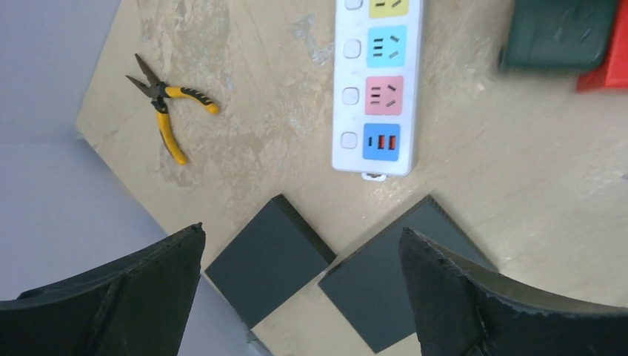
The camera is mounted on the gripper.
<question>Estimate the distance between the fingertips and the red cube at pixel (609, 77).
Options: 226 millimeters | 139 millimeters | 86 millimeters</question>
<answer>226 millimeters</answer>
<question>How far forward must the end effector still travel before its fingertips draw level with the white power strip at pixel (378, 24)?
Options: 208 millimeters | 421 millimeters</question>
<answer>208 millimeters</answer>
<question>Is the gripper more to the left than the white power strip at pixel (378, 24) is?
Options: Yes | No</question>
<answer>Yes</answer>
